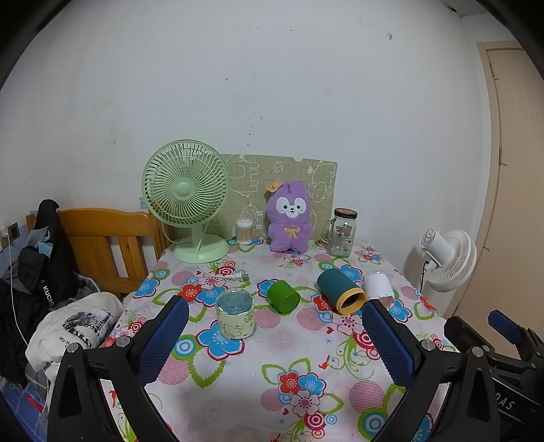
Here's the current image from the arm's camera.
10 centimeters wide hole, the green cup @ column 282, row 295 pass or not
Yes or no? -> Yes.
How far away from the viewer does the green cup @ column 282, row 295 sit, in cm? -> 37.8
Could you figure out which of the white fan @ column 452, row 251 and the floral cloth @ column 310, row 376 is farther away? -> white fan
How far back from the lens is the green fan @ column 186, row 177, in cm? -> 42.1
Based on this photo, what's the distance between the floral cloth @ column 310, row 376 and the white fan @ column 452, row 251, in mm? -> 781
